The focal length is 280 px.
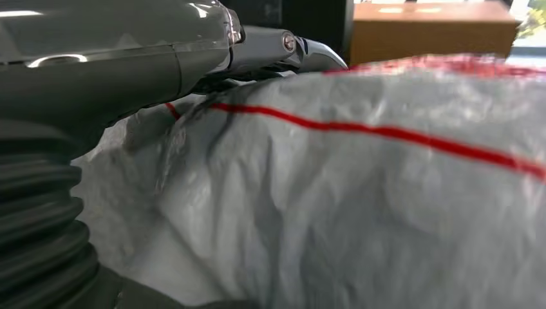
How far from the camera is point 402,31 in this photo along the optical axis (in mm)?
253
